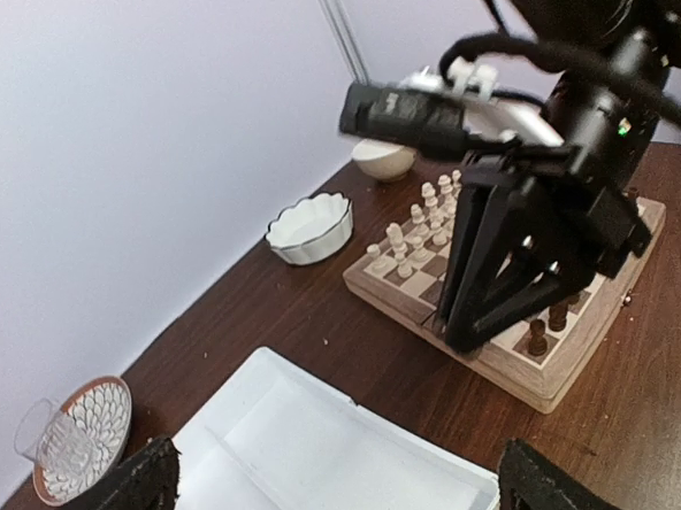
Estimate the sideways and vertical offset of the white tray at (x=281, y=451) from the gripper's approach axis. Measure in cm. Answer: 5.4cm to the left and 20.7cm down
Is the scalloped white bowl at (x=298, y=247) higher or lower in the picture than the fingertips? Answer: higher
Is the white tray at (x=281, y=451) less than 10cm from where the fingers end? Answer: no
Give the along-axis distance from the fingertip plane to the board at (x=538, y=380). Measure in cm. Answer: 14.2cm
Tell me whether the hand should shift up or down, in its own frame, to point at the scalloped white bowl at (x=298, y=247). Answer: down
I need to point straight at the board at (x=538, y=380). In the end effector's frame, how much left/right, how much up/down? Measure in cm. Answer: 15.5cm to the right and 10.3cm down
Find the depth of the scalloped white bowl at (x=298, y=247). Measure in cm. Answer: 52.6cm
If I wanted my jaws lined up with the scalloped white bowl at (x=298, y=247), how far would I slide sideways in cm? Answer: 5.7cm to the left
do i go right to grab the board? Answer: yes
